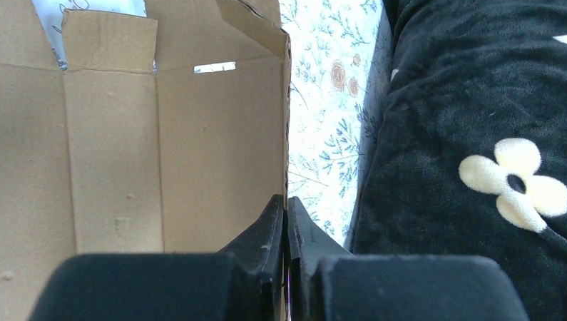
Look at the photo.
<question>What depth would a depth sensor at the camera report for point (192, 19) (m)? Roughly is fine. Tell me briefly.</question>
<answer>Somewhere near 0.18 m.</answer>
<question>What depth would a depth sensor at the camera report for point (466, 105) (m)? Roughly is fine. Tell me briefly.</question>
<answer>Somewhere near 0.36 m.</answer>
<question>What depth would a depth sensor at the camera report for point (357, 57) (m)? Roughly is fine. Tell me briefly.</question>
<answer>Somewhere near 0.43 m.</answer>
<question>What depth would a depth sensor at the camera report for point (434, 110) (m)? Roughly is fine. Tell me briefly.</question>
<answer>Somewhere near 0.37 m.</answer>
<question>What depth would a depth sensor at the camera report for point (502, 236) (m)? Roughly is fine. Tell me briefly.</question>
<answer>Somewhere near 0.32 m.</answer>
